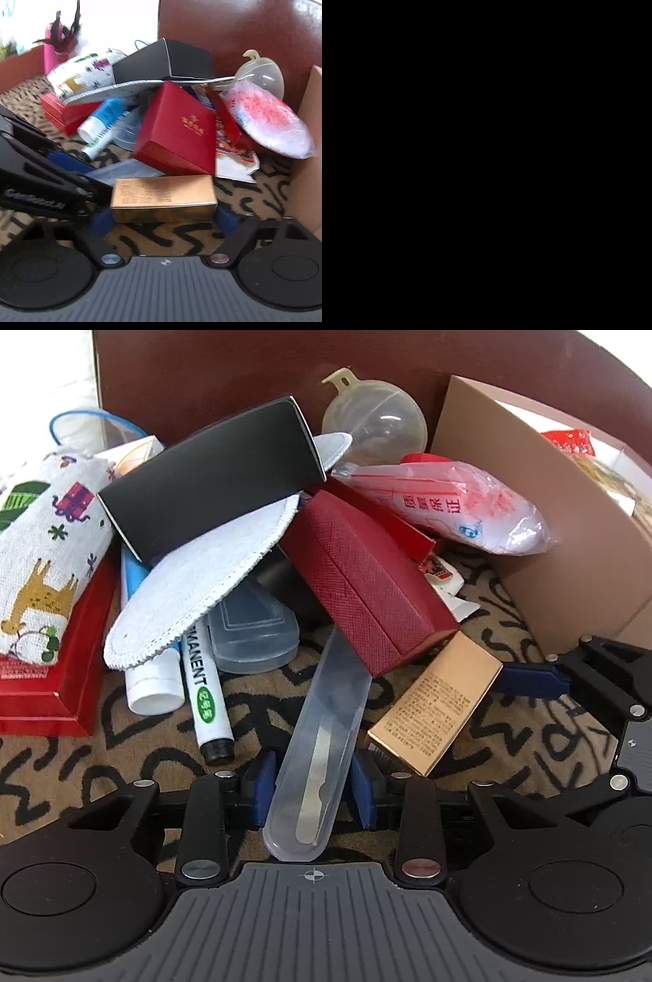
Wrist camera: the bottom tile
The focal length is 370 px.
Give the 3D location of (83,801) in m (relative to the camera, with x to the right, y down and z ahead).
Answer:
(-0.110, 0.065, 0.135)

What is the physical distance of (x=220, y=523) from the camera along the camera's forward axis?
0.530 ft

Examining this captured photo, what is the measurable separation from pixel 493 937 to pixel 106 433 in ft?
1.25

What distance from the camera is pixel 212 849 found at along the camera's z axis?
0.213 feet

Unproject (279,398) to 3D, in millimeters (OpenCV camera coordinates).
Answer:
(-18, -108, 130)

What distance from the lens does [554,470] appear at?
0.19m

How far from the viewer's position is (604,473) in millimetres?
266

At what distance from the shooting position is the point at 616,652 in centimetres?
15.2

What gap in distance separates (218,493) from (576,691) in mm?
194

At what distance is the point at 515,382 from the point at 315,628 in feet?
1.13

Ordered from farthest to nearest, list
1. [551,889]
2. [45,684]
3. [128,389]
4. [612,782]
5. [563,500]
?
[128,389], [563,500], [45,684], [612,782], [551,889]

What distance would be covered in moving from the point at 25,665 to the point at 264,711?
116mm

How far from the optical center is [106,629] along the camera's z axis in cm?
17.6

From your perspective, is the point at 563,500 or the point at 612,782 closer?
the point at 612,782

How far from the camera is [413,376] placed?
266 mm

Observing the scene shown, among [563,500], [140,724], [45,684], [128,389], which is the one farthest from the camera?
[128,389]

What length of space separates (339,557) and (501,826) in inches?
4.80

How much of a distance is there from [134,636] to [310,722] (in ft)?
0.26

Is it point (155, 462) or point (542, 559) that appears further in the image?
point (542, 559)

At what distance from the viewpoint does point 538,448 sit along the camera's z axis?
0.639ft

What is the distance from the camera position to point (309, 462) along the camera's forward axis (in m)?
0.15

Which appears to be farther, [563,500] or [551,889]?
[563,500]

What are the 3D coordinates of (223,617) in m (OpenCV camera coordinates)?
(-0.049, -0.018, 0.174)
